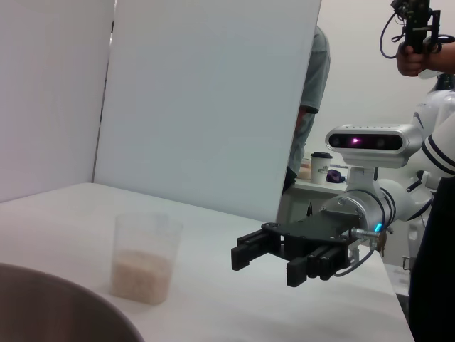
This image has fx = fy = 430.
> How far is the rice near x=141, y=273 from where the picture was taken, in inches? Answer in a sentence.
The rice near x=141, y=273 has a depth from the camera of 16.8 in.
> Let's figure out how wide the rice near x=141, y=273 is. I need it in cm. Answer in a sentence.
The rice near x=141, y=273 has a width of 5.8 cm.
